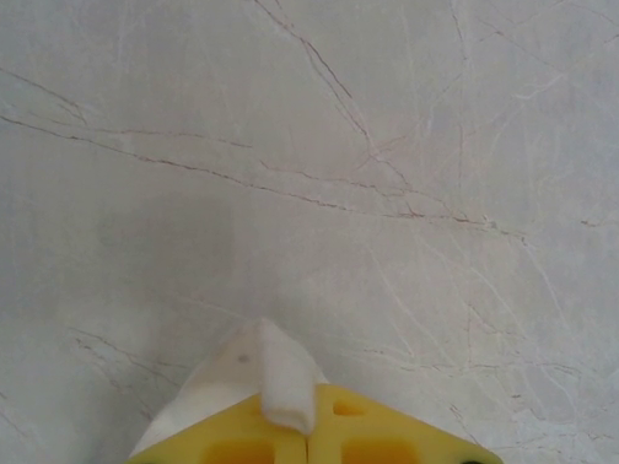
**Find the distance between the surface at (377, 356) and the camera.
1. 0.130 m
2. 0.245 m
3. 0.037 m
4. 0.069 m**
1

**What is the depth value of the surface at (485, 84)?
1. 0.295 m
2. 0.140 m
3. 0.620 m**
2

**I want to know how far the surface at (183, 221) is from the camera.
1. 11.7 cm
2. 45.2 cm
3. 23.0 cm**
1

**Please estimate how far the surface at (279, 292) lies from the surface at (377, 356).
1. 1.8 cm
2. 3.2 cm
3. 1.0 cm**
2

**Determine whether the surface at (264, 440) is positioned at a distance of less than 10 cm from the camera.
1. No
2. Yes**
2

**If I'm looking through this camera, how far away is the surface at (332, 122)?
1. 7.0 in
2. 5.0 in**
2

